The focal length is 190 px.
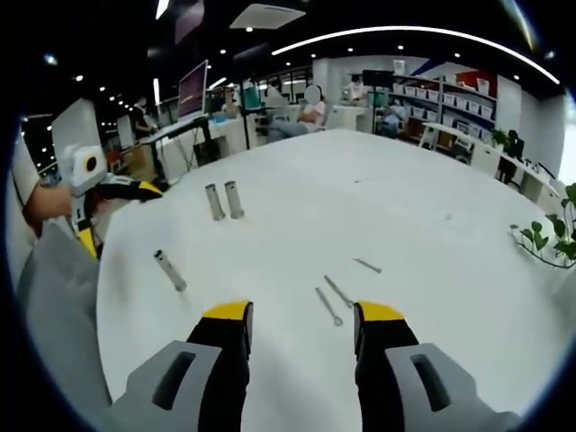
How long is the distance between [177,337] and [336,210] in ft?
1.006

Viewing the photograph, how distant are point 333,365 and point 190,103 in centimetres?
94.4

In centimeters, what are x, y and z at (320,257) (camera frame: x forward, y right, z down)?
(24.3, 3.0, 4.9)

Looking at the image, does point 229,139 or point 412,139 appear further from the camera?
point 412,139

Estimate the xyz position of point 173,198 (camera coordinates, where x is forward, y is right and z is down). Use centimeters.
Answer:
(42.2, -32.5, -5.6)

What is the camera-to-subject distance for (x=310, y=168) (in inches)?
19.50

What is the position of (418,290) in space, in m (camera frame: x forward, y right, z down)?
(0.184, 0.144, 0.084)

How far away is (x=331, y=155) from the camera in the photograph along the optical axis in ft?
1.923

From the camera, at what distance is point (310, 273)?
224mm

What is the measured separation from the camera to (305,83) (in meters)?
4.911

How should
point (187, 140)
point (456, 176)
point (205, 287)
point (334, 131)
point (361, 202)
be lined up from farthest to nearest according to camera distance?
point (187, 140) > point (334, 131) > point (456, 176) > point (361, 202) > point (205, 287)

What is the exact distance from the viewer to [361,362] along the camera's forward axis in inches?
2.56

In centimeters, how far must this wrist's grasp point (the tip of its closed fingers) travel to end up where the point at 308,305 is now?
6.9

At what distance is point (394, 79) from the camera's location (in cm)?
353.8

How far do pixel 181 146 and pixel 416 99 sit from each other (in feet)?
16.755

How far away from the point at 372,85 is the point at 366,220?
3911mm

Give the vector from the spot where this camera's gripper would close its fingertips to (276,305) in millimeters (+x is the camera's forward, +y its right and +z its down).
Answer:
(64, -26, 30)

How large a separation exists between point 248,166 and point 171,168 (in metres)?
1.720

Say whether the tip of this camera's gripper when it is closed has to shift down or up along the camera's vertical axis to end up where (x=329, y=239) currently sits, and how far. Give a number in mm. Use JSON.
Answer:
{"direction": "up", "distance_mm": 33}

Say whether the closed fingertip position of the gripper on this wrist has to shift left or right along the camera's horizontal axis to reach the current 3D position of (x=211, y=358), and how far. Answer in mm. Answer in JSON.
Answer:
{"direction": "left", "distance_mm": 36}

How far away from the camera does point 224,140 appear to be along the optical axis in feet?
6.209

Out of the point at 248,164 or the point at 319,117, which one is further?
the point at 319,117

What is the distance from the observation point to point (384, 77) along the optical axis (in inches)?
103.28

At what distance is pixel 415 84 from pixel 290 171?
5226 mm

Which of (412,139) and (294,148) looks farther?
(412,139)

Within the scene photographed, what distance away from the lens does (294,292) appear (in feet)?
0.666

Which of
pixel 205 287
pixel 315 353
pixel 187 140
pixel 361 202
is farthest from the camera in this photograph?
pixel 187 140
